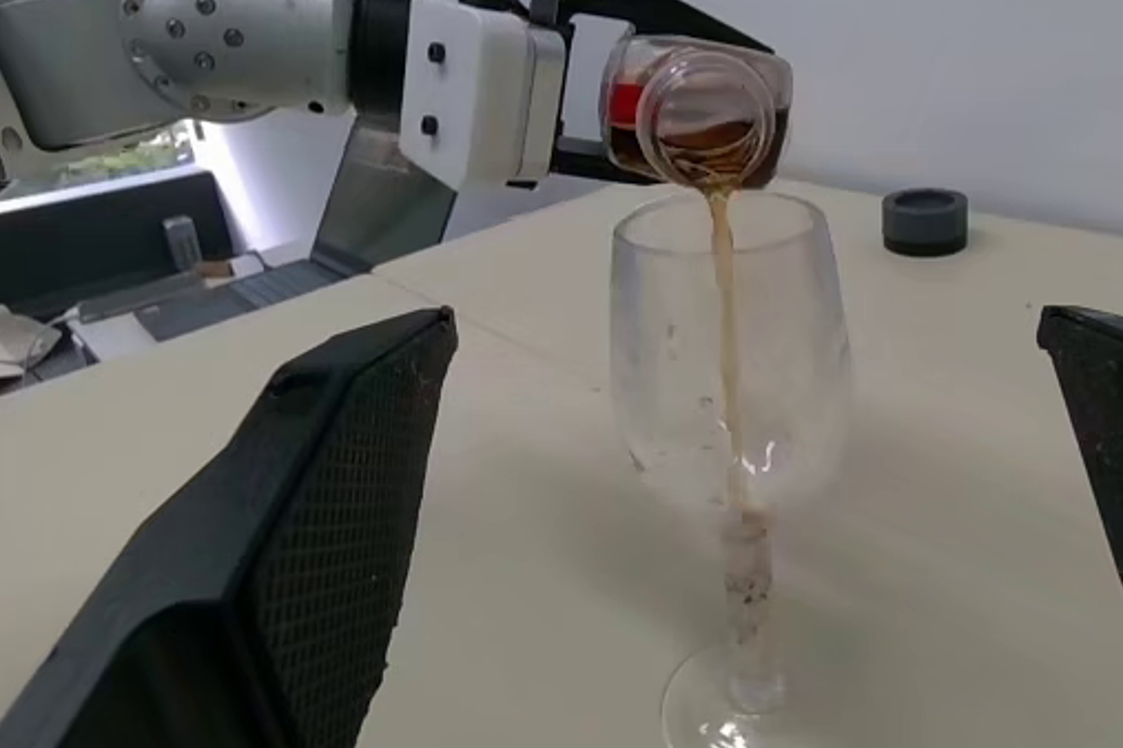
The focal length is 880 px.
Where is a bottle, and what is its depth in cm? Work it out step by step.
Location: (694, 109)
Endpoints: (600, 95), (785, 130)
Apparent span = √((785 − 600)² + (130 − 95)²) = 188 px
Actual span ≈ 5.2 cm
Distance = focal length × actual span ÷ apparent span = 880 × 5.2 ÷ 188 = 24.3 cm
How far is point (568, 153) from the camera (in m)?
0.271
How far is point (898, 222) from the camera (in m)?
0.640
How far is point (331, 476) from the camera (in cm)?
6.7
